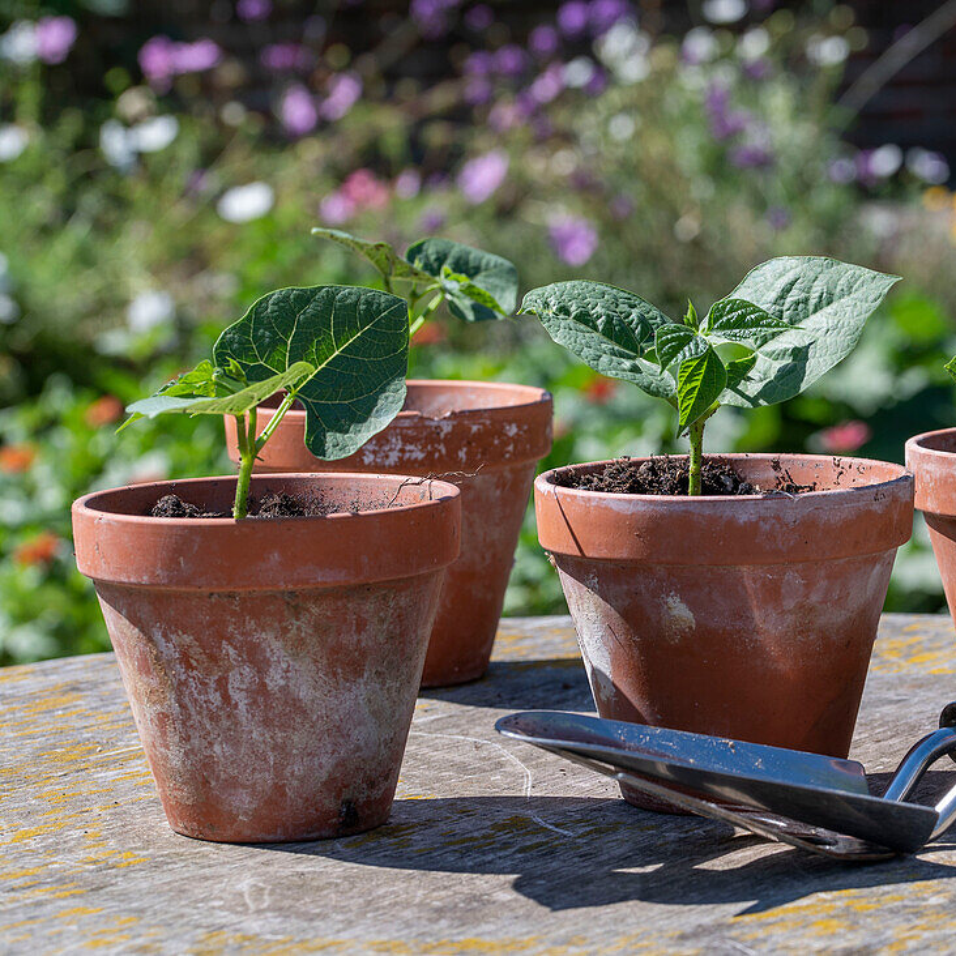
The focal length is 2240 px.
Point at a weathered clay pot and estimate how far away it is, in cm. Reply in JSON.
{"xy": [272, 644], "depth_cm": 74.1}
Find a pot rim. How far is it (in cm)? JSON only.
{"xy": [263, 538], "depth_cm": 72.8}
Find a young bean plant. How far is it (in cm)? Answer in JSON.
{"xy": [718, 342], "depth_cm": 82.6}
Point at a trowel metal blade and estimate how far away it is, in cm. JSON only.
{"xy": [732, 775], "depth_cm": 70.2}
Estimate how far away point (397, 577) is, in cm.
74.8
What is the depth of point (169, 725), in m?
0.753
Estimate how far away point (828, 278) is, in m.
0.797
